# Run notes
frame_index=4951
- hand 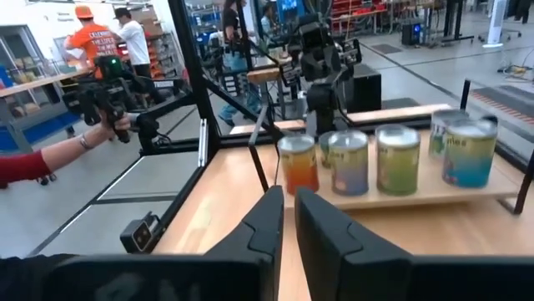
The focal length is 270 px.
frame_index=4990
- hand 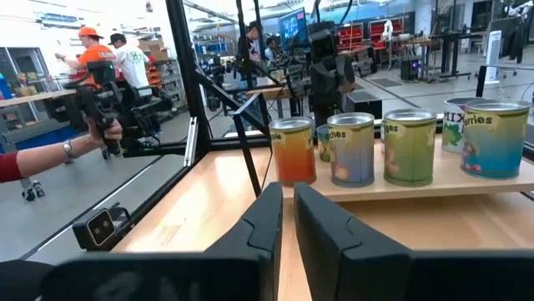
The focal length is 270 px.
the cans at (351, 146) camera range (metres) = 0.39
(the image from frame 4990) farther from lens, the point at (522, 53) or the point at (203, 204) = point at (522, 53)
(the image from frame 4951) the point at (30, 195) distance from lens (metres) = 2.57
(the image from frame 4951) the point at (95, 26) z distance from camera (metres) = 2.93
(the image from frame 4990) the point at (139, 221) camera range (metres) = 0.49
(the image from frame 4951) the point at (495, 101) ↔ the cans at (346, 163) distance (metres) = 2.82
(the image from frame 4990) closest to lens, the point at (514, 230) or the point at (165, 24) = point at (514, 230)
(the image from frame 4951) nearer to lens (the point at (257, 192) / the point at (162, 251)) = point at (162, 251)
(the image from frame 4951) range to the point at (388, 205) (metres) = 0.47
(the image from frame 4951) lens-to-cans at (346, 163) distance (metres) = 0.46
